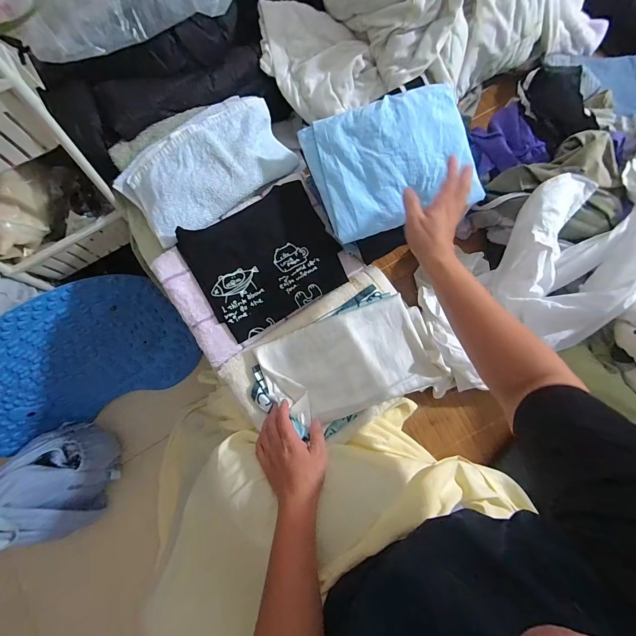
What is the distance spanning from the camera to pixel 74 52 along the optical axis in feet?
1.52

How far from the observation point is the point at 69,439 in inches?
32.13

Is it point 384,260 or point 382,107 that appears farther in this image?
point 384,260

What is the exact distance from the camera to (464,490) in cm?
49.6

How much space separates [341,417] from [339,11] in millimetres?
749

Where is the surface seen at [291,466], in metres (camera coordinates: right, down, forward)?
(-0.037, 0.206, 0.439)

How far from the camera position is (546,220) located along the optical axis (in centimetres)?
49.3

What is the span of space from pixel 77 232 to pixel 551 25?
103.7cm

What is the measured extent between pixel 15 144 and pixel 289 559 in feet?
2.31

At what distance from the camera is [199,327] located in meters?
0.56

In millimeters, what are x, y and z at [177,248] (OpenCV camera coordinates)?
(-255, -125, 575)

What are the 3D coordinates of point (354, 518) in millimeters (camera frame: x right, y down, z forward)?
(52, 283, 448)

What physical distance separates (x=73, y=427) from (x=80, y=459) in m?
0.12

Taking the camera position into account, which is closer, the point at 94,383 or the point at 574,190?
the point at 574,190

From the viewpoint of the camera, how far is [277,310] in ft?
1.88

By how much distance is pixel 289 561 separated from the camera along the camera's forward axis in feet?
1.26

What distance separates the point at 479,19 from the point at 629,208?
43.0 centimetres

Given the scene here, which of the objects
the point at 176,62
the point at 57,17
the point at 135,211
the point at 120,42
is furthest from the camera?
the point at 135,211

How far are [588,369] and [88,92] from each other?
0.99m

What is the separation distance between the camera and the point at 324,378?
540 mm

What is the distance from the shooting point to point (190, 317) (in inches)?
22.14

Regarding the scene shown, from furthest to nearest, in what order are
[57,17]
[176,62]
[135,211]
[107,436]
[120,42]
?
[107,436]
[135,211]
[176,62]
[120,42]
[57,17]
